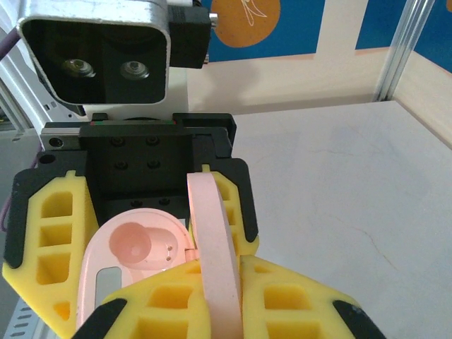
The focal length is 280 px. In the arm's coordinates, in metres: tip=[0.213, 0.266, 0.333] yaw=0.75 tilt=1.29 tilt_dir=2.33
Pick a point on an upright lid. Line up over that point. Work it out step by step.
Upright lid: pixel (212, 240)
Spot straight below the gripper: (228, 268)
Gap right in the image ≈ -0.003 m
Gap up in the image ≈ -0.006 m (measured in the arm's xy plane; from this camera angle, the point appears above the landing spot)
Image right, in the arm's axes = (cos(yaw), sin(yaw)) = (cos(0.75), sin(0.75)) = (0.732, 0.682)
Image up, in the arm's axes = (-sin(yaw), cos(yaw)) = (-0.682, 0.732)
Move = gap right × image right + gap up × image up = -0.003 × (0.732, 0.682) + (-0.006) × (-0.682, 0.732) = (0.002, -0.006) m
New position = tip + move = (0.213, 0.266) + (0.002, -0.006) = (0.215, 0.260) m
Length of the move = √(0.002² + (-0.006)²) = 0.006 m
Lined up before moving (within 0.02 m)? 0.006 < 0.02, so yes
